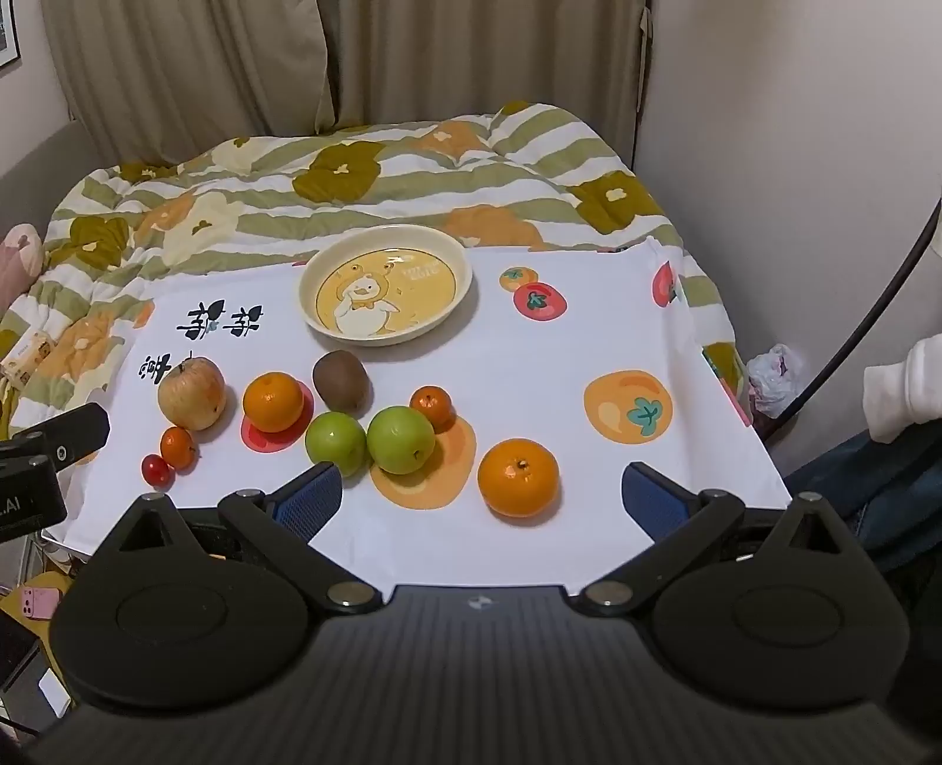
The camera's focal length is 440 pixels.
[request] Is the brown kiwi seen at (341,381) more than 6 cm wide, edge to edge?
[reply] no
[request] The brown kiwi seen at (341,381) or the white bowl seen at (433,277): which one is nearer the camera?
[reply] the brown kiwi
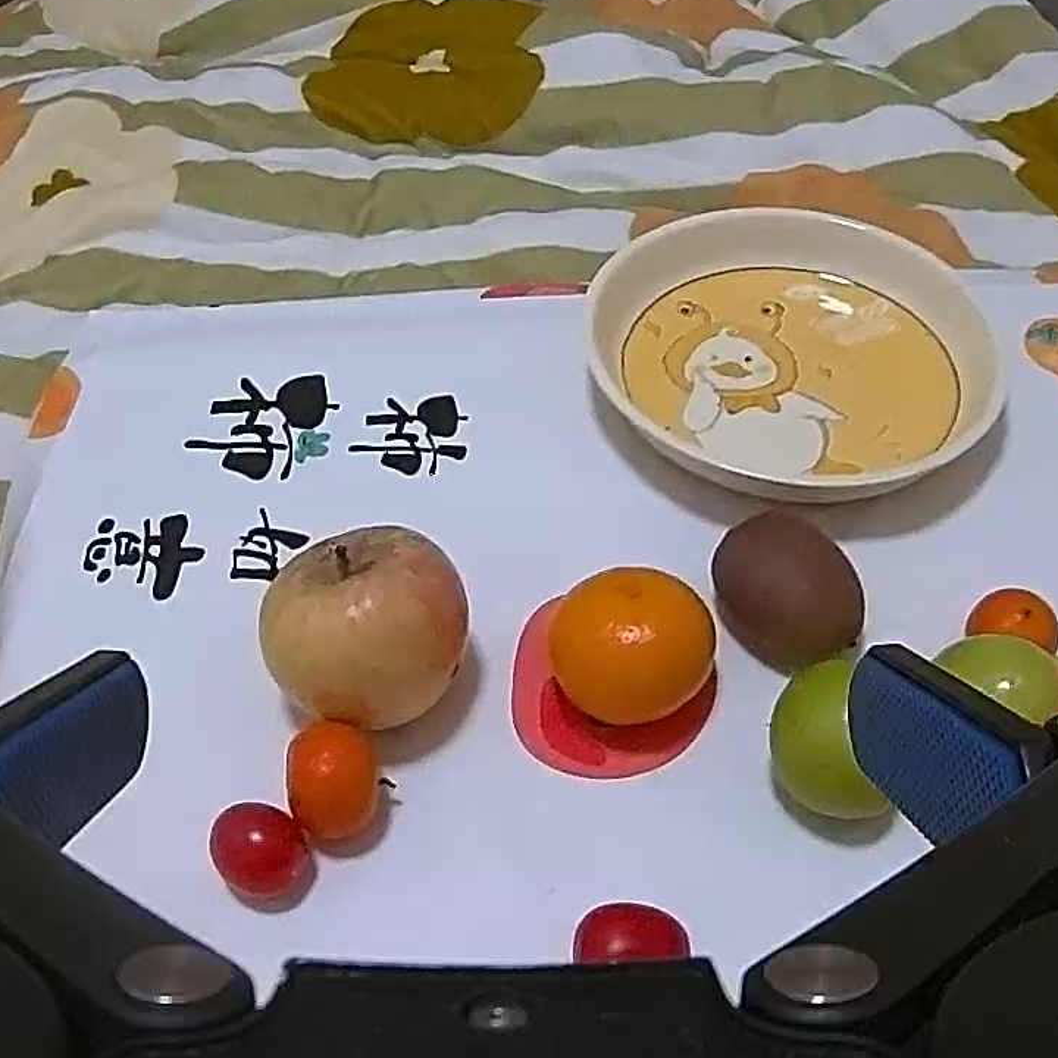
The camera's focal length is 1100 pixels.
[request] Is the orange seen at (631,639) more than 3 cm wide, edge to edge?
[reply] yes
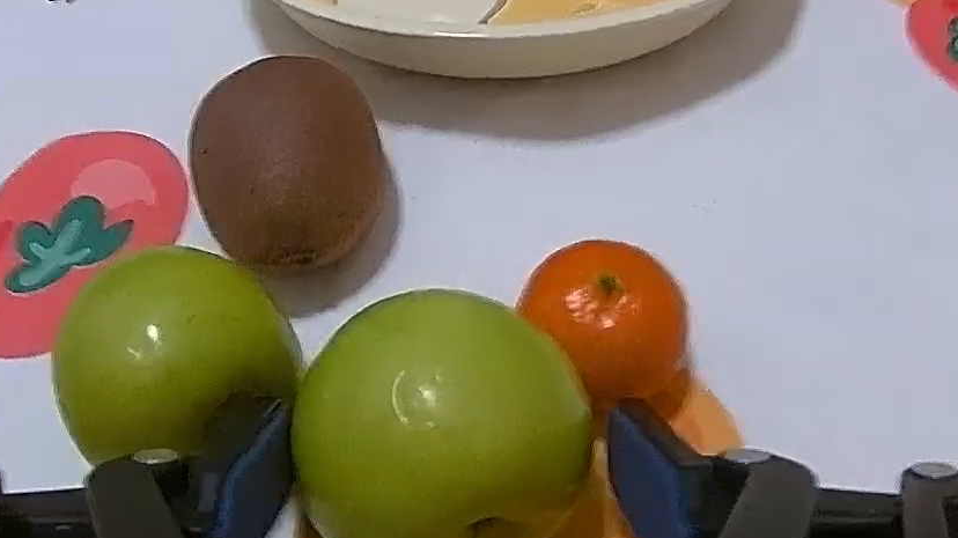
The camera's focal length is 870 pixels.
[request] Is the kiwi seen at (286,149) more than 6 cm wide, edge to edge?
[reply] no
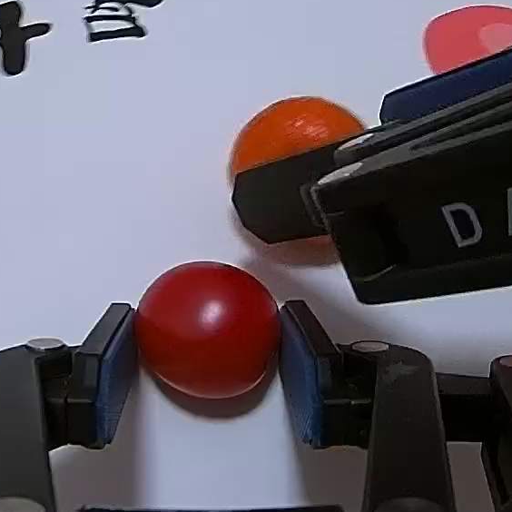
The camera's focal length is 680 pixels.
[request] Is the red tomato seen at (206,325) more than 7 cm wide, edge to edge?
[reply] no
